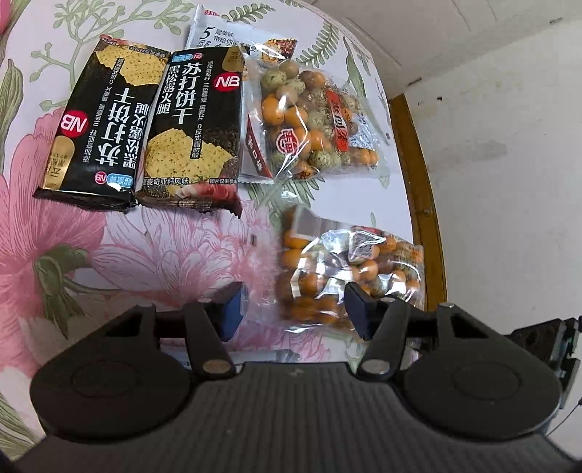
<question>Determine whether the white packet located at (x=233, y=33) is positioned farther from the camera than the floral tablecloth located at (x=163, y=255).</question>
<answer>yes</answer>
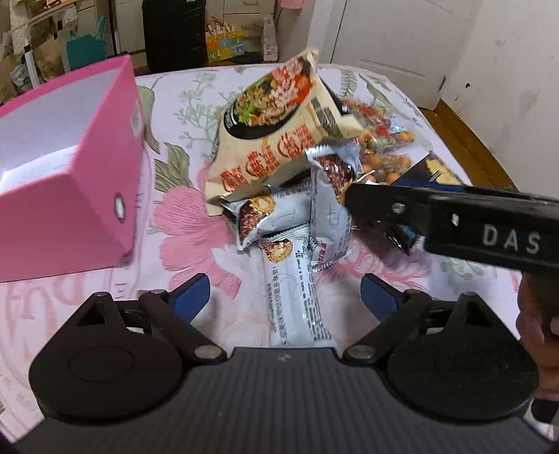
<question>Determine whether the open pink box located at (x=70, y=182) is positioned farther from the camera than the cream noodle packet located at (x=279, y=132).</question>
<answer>no</answer>
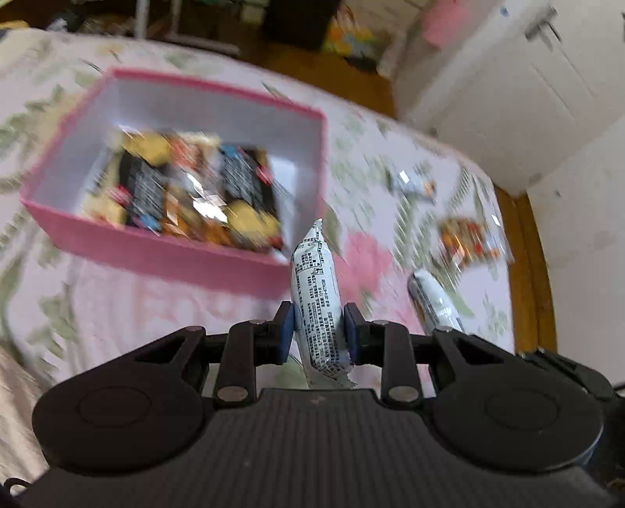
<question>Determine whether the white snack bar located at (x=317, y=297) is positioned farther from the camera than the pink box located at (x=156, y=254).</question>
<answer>no</answer>
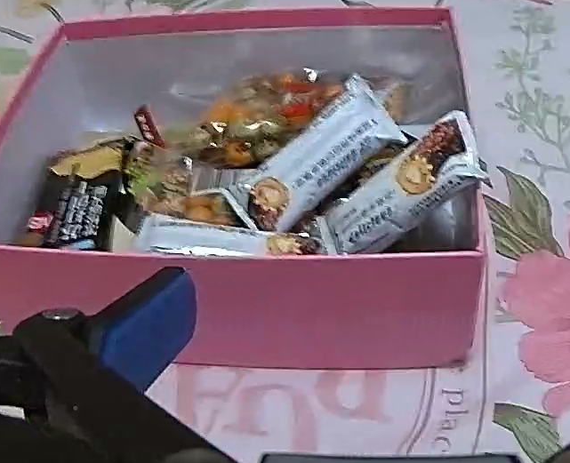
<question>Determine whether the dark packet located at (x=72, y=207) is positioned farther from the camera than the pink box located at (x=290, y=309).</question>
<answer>yes</answer>
